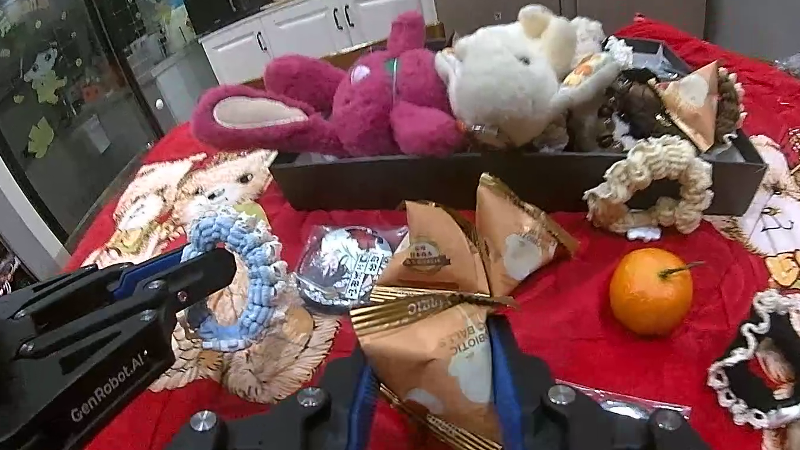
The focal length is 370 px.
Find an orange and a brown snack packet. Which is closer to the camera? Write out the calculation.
Orange: at (651, 283), depth ≈ 13.2 cm
Brown snack packet: at (522, 238), depth ≈ 16.1 cm
Compare the depths: 13.2 < 16.1
Closer: orange
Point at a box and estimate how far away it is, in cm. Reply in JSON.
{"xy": [552, 181], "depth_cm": 18.7}
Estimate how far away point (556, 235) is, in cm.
16.6
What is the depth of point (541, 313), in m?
0.16
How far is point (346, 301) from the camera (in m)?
0.18
